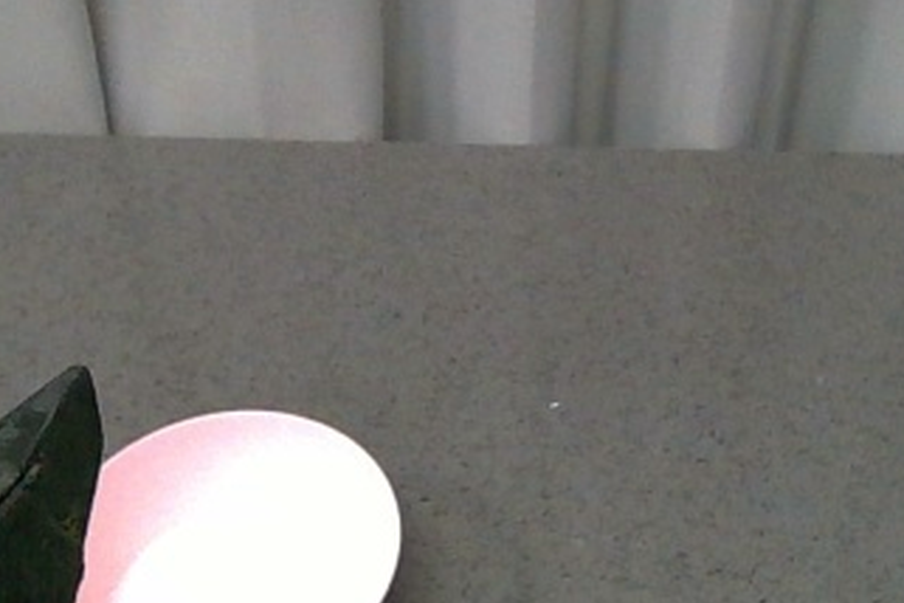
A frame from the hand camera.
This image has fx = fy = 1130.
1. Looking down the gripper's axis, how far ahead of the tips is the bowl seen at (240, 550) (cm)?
22.3 cm.
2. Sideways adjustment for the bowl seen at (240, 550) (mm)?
Left by 89 mm.
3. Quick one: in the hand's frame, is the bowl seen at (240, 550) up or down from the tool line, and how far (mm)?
Down by 288 mm.
